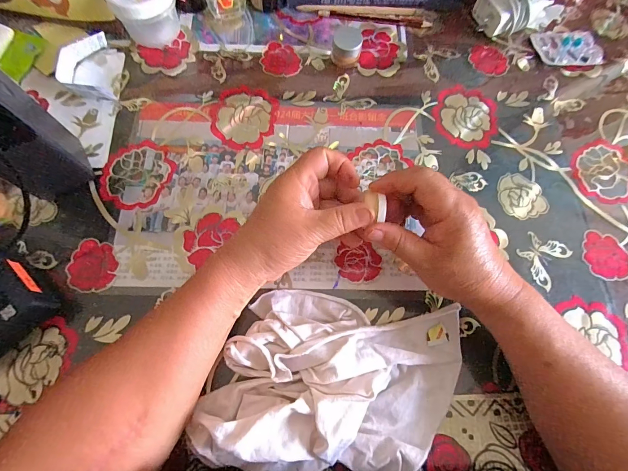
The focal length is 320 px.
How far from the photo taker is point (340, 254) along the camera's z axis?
306mm

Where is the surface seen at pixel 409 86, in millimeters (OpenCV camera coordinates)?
(110, -172, 368)

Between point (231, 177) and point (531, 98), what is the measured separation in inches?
13.88

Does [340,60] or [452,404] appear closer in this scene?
[452,404]

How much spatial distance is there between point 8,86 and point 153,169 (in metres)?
0.117

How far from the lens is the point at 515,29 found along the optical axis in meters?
0.375

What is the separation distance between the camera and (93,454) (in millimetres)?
189

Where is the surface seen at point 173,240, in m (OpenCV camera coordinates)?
(-0.134, 0.005, 0.305)

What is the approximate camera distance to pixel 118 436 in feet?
0.642

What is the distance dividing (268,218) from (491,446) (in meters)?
0.255

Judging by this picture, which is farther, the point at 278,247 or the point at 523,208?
the point at 523,208

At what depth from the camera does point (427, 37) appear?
38.9cm

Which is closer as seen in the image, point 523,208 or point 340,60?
point 523,208

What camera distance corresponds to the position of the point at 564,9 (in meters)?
0.405

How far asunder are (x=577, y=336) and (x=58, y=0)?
567mm

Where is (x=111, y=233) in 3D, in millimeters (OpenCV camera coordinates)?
(-195, -2, 308)

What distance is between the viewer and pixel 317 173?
0.246 m

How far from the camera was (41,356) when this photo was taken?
0.269m

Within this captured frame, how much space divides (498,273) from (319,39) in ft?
1.087

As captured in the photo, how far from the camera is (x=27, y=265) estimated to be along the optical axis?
0.285 m

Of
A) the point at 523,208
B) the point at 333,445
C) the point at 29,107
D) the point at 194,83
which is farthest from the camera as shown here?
the point at 194,83

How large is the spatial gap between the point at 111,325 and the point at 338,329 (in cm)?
19.9

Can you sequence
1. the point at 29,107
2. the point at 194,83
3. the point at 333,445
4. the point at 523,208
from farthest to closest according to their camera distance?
the point at 194,83
the point at 523,208
the point at 29,107
the point at 333,445
